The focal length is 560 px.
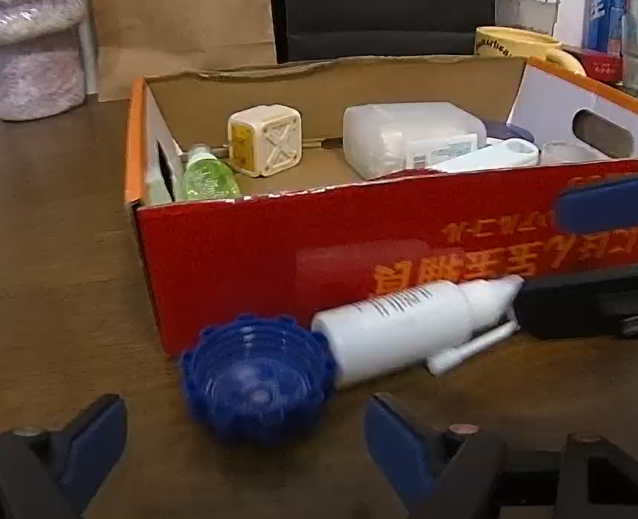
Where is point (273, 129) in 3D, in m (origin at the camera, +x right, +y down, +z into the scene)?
(-0.029, -0.088, 0.369)

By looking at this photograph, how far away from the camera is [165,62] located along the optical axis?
1.915 ft

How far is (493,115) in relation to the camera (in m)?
0.460

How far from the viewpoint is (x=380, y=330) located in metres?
0.201

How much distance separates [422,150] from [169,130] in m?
0.180

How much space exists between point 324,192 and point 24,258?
201 mm

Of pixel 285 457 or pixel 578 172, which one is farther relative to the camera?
pixel 578 172

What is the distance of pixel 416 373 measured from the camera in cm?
21.8

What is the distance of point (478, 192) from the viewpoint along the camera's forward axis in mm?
217

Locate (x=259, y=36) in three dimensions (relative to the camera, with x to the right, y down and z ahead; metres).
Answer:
(-0.061, -0.250, 0.586)

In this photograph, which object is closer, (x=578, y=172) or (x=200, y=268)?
(x=200, y=268)

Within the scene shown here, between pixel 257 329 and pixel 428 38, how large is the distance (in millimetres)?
512

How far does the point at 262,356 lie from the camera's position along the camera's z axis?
195 mm

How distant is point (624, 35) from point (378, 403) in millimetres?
780

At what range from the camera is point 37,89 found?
0.533m

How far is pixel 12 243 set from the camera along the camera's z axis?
0.309 meters

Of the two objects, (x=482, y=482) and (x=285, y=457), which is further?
(x=285, y=457)
